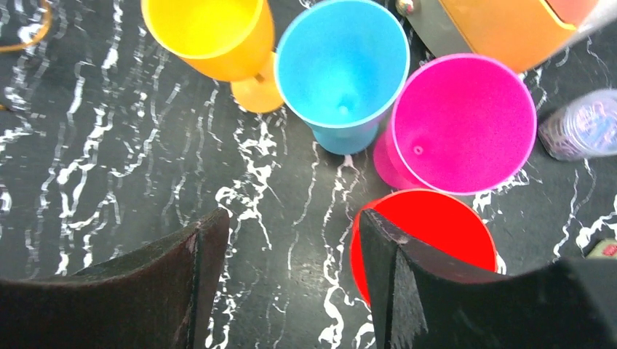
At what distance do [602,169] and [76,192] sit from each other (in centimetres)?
60.5

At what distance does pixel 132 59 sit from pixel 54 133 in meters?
0.141

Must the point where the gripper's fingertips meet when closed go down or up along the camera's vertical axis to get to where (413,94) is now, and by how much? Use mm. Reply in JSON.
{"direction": "up", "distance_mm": 76}

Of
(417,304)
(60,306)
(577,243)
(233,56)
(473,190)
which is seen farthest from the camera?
(577,243)

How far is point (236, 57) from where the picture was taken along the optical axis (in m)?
0.221

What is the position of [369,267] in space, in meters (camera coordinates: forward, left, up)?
(0.130, -0.025, -0.037)

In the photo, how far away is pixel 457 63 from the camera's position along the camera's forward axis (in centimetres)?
19.4

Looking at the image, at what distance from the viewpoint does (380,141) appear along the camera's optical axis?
350mm

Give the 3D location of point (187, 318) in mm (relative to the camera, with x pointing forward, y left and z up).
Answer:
(100, 39, -45)

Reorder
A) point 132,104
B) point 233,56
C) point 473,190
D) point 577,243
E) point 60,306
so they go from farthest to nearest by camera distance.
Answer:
point 132,104
point 577,243
point 233,56
point 473,190
point 60,306

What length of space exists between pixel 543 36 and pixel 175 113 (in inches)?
14.30

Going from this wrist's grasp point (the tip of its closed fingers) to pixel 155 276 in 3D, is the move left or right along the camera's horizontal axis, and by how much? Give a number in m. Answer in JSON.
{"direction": "left", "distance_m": 0.031}

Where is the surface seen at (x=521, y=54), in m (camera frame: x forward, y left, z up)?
(0.209, -0.142, 0.082)

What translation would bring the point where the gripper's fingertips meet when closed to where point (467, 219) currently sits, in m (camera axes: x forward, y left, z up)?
(0.044, -0.106, -0.008)

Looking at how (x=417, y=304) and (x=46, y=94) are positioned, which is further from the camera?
(x=46, y=94)

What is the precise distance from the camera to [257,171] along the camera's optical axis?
0.369 meters

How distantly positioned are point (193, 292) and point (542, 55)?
24.0cm

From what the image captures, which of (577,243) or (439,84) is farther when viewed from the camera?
(577,243)

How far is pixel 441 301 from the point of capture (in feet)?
0.206

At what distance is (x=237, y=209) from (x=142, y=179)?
0.128 m

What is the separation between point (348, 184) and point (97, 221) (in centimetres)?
31.5

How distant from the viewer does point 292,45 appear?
211 millimetres

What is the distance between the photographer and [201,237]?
0.367ft

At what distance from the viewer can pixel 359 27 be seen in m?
0.220

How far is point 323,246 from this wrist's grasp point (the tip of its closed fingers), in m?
0.217

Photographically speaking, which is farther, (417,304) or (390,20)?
(390,20)

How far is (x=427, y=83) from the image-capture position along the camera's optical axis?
0.213 meters
